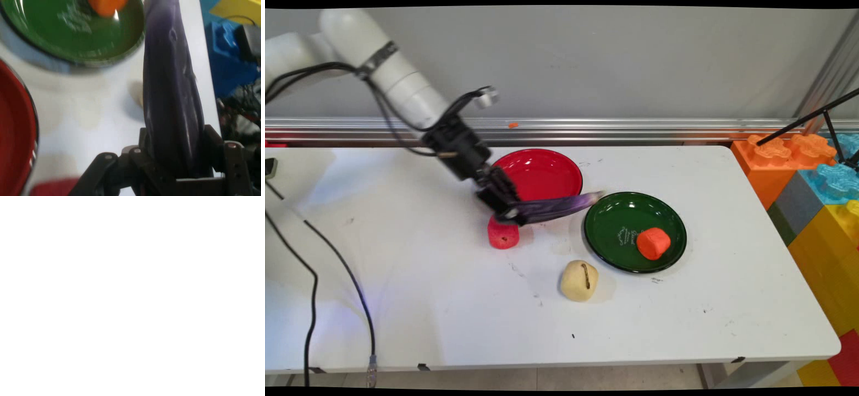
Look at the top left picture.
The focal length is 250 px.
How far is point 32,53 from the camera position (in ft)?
1.075

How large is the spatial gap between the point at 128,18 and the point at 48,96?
20.1 centimetres

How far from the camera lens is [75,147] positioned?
1.010 ft

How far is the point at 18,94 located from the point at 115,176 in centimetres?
18.5

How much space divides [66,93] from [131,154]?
219mm

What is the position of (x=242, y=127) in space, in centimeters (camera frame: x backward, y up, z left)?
(-77.2, -9.3, -34.6)

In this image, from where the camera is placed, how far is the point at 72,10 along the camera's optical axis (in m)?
0.383

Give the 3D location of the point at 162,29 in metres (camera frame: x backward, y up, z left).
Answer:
(-0.169, 0.046, -0.022)

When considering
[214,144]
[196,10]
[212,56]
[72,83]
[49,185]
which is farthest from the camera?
[212,56]

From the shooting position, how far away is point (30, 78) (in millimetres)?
314

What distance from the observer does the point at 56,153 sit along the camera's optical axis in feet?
0.968

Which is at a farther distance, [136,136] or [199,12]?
[199,12]

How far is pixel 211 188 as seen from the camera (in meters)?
0.107

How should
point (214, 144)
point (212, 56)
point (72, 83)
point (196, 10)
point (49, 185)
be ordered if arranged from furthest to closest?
1. point (212, 56)
2. point (196, 10)
3. point (72, 83)
4. point (49, 185)
5. point (214, 144)

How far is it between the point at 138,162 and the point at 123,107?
24.2cm

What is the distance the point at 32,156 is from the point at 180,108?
0.555 feet

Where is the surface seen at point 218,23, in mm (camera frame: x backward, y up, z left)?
(-998, 296, -351)

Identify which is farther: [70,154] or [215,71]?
[215,71]

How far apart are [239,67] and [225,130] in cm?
37.7

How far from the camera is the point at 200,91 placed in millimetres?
453

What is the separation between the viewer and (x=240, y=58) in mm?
982

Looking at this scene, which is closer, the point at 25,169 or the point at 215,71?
the point at 25,169

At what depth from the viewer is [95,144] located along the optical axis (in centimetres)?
32.2
